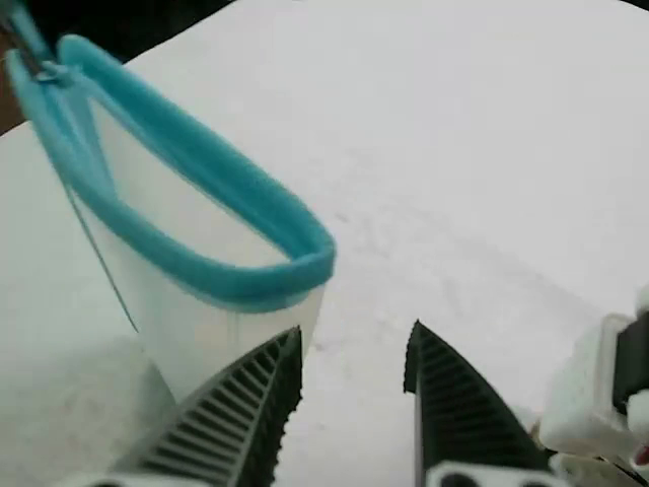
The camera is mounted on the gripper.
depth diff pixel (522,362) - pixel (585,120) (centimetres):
-12
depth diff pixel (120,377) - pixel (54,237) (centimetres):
-7
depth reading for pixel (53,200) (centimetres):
39
